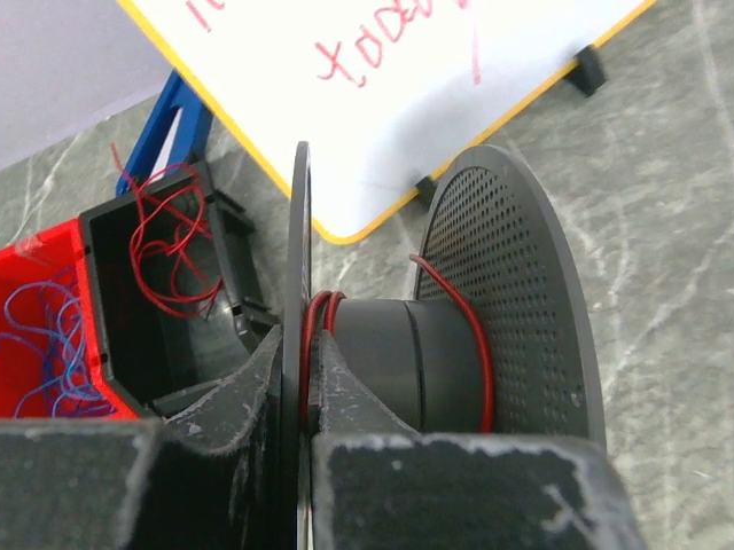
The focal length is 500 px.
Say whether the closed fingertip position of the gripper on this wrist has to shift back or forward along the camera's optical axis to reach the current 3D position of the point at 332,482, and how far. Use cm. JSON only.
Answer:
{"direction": "back", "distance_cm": 11.6}

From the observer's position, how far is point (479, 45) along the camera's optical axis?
1.150 ft

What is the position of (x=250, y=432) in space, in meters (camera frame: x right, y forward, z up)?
(-0.017, 0.071, -0.023)

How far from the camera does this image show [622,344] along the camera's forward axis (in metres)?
0.362

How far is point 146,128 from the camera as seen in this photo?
446 mm

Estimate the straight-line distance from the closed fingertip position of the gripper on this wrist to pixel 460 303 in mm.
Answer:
63

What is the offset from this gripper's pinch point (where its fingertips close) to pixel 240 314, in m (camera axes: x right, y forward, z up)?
(-0.070, 0.192, -0.009)

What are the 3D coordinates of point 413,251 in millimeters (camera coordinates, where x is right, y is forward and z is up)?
(36, 407, 19)

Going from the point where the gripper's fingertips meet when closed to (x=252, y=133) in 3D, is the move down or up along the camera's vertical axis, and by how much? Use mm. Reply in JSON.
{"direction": "up", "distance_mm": 111}

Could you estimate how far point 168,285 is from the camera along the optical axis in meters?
0.438

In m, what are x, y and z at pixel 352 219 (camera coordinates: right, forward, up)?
(-0.012, 0.382, 0.043)

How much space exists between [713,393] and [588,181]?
0.551 feet

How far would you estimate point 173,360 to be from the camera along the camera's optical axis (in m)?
0.426

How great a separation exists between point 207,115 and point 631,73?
0.363 meters

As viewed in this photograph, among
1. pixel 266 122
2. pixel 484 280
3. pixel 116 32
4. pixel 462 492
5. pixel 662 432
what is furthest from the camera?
pixel 116 32

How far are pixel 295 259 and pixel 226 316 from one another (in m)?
0.323

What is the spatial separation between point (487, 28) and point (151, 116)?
0.303m

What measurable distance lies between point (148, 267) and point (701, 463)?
0.447 m

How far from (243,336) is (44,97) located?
1.130ft

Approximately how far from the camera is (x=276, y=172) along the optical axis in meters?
0.339

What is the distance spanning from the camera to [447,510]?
0.031m

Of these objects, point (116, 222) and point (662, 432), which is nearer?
point (662, 432)

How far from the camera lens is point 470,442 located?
0.034 m

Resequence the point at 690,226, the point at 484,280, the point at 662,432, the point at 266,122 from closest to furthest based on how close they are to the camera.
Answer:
the point at 484,280
the point at 266,122
the point at 662,432
the point at 690,226

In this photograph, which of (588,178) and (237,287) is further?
(588,178)

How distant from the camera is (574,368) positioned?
12.0cm
